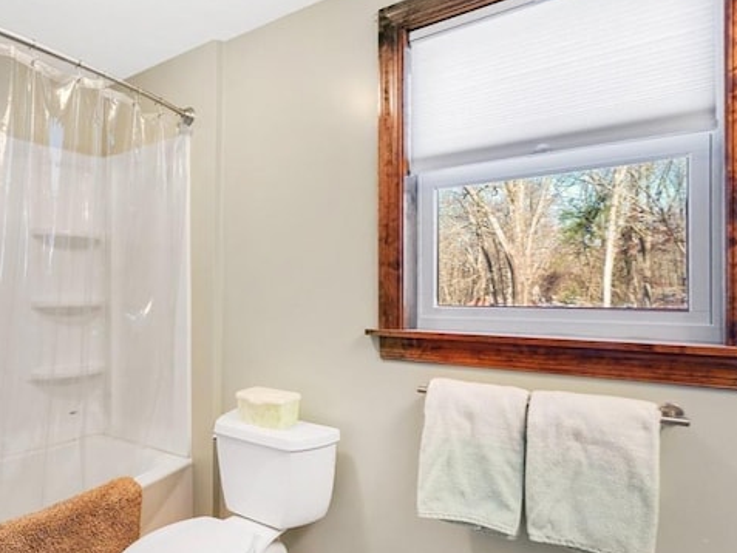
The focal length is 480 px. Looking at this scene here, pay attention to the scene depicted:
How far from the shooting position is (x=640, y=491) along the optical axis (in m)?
1.20

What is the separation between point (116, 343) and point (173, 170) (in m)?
0.80

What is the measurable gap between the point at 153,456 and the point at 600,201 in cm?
205

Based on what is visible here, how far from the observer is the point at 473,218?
1659 mm

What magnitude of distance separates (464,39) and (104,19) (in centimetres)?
145

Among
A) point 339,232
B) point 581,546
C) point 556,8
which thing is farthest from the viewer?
point 339,232

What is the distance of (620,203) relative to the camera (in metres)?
1.43

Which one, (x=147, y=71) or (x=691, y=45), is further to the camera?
(x=147, y=71)

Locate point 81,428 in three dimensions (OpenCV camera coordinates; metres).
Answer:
(-1.11, 0.59, 1.79)

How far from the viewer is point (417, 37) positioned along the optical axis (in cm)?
168

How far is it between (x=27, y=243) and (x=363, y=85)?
50.8 inches

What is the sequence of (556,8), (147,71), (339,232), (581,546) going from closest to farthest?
1. (581,546)
2. (556,8)
3. (339,232)
4. (147,71)

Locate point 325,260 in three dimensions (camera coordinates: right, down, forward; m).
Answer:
(-0.17, -0.06, 1.83)

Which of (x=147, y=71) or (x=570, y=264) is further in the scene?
(x=147, y=71)

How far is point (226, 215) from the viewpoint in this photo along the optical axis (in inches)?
83.2

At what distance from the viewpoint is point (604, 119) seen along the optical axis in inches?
55.8

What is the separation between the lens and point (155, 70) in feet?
7.67

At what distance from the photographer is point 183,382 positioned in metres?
2.15

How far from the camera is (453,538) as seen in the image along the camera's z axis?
155 cm

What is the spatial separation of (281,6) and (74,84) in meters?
0.83

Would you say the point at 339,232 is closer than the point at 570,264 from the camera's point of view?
No

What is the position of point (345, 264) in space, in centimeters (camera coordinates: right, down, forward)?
(-9, -4, 178)

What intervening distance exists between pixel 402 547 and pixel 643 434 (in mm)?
885
